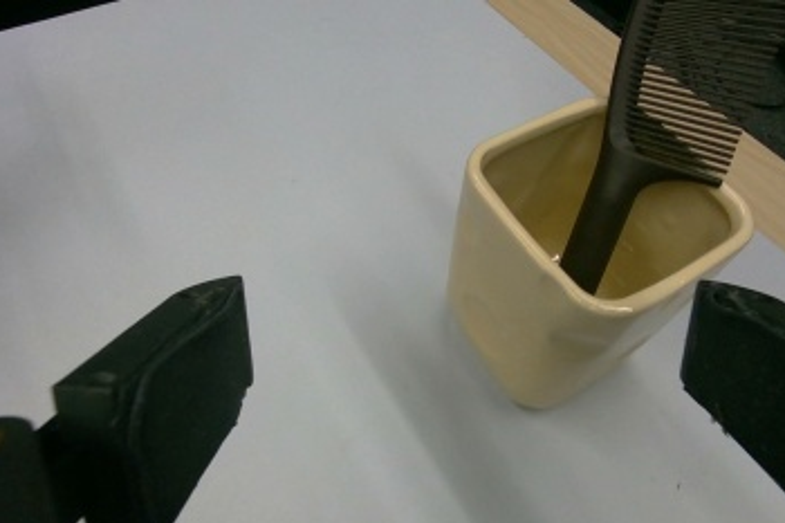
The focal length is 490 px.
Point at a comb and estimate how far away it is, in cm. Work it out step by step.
Pixel: (698, 43)
Opposite edges: (608, 109), (729, 162)
Size in the image = √((729 - 608)² + (162 - 109)²) = 132 px
Actual size ≈ 4.7 cm
Depth = focal length × actual size / size in the image = 490 × 4.7 / 132 = 17.4 cm
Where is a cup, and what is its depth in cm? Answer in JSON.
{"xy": [552, 333], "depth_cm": 16.6}
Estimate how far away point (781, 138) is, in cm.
129.8
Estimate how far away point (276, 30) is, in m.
0.39
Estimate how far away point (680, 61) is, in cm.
17.0
